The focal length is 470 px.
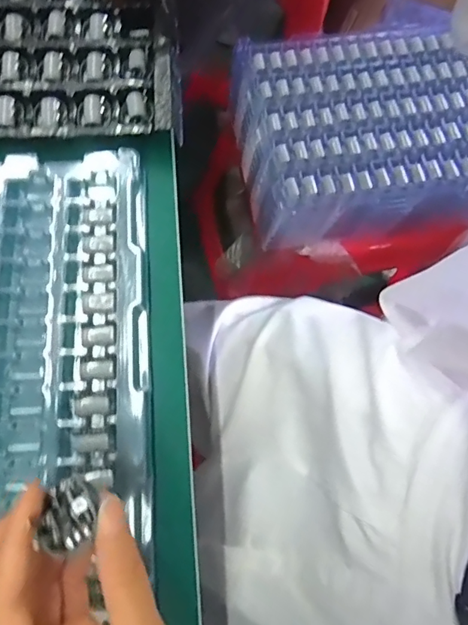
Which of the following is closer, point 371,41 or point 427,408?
point 427,408

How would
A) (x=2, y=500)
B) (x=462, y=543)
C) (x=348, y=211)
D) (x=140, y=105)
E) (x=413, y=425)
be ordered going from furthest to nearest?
1. (x=348, y=211)
2. (x=413, y=425)
3. (x=462, y=543)
4. (x=140, y=105)
5. (x=2, y=500)

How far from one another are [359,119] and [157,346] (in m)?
0.371

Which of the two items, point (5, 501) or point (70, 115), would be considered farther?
point (70, 115)

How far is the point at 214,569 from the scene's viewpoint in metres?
0.459

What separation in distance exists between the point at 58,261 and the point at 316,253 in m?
0.385

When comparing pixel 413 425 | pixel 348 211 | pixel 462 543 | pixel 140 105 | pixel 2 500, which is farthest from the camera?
pixel 348 211

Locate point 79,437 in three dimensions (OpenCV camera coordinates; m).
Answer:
(-0.090, 0.068, 0.280)

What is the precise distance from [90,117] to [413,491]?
1.160ft

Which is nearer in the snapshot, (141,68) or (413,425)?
(141,68)

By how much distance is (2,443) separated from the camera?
0.907 feet

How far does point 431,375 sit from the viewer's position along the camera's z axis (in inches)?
17.29

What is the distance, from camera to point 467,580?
346 mm

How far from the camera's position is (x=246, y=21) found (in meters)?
0.962

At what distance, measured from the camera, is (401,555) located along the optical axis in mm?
367

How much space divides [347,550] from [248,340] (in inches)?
8.25

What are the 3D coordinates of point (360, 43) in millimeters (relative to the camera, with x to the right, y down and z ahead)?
(155, -332, 541)

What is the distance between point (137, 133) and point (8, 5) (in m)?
0.162

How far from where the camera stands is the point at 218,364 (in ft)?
1.742

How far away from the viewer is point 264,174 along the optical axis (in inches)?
19.96

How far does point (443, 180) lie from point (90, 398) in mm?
436

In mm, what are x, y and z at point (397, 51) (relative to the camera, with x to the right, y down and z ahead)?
(204, -328, 555)

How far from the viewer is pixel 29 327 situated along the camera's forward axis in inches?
11.50
